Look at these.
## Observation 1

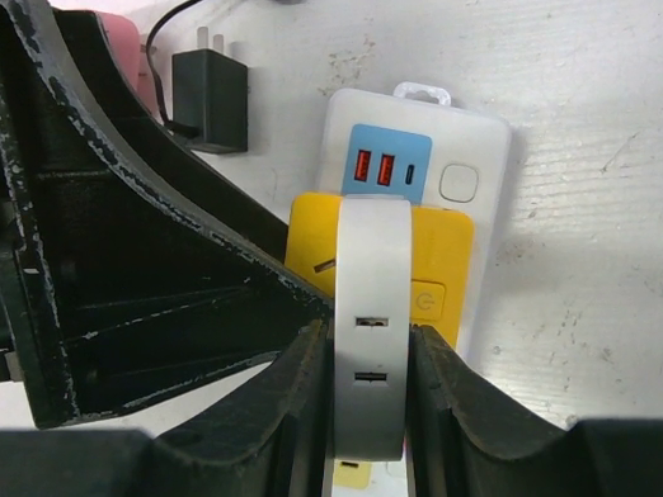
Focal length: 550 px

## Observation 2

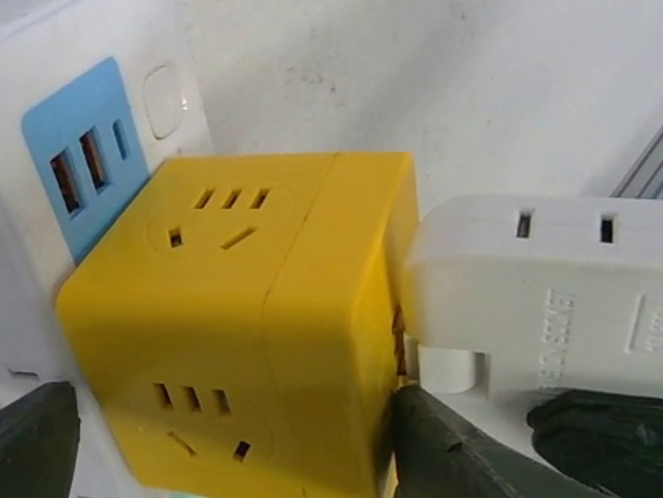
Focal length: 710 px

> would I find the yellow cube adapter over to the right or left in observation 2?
left
